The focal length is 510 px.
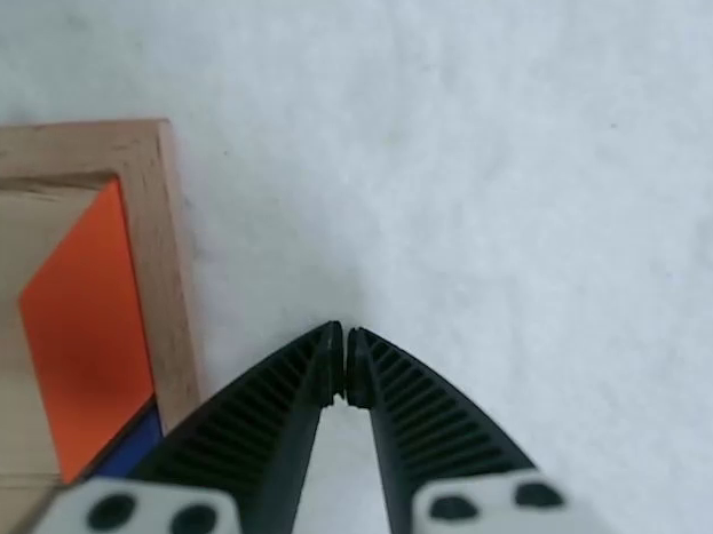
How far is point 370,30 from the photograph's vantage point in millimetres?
102

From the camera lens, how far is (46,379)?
0.373 feet

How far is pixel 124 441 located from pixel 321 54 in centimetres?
9.5

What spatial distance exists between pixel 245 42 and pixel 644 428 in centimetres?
13.1

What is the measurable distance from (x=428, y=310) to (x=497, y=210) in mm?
28

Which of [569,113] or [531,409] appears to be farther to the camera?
[531,409]

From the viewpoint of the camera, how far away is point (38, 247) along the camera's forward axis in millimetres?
114

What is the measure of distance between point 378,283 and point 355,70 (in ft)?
0.15

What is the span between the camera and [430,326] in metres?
0.12

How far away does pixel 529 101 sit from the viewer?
10.7 cm

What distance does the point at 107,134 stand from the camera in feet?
0.33

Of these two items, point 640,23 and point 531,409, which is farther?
point 531,409

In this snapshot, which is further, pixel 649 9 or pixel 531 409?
pixel 531 409

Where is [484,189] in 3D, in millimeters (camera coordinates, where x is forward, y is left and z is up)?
(112, -28, 17)

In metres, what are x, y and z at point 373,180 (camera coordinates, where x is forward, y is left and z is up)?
(0.111, -0.004, 0.019)

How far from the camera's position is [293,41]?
10.3 cm

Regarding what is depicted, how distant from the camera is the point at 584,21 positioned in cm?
10.2

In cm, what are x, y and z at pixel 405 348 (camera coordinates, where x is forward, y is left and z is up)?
(12.3, -1.2, -1.9)

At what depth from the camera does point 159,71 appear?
10.4cm

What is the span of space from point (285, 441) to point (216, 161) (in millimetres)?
59

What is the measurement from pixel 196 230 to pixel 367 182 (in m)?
0.04
